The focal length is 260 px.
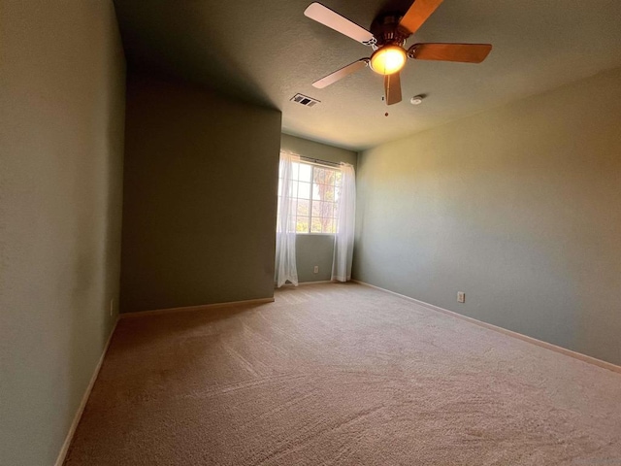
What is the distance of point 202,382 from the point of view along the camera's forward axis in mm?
1660

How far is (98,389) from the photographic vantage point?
1.53 m

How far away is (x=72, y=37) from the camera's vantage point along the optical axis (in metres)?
1.09

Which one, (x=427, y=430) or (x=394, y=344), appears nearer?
(x=427, y=430)

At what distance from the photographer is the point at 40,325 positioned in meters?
0.88

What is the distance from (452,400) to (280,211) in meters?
3.11

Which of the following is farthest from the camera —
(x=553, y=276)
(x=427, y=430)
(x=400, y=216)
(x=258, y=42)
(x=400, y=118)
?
(x=400, y=216)

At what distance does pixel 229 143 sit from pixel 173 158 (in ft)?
2.14

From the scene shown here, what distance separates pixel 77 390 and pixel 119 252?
5.07 ft

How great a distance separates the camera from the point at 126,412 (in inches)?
54.1

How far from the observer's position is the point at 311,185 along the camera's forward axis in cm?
447

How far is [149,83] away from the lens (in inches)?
105

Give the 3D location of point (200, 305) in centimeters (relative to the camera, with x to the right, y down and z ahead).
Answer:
(-128, 84, 300)

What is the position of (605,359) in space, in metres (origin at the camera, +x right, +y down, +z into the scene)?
(2.44, 1.05, 2.14)

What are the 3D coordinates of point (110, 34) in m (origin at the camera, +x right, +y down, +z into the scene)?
(-1.35, -1.34, 1.74)

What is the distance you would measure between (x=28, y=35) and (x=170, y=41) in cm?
173

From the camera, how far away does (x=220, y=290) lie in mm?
3111

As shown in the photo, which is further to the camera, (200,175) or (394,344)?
(200,175)

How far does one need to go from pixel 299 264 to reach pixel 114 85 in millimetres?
3252

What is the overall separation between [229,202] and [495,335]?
326cm

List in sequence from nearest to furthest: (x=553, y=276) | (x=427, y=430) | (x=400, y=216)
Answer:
(x=427, y=430)
(x=553, y=276)
(x=400, y=216)

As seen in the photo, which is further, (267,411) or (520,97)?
(520,97)

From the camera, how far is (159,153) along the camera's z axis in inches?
107
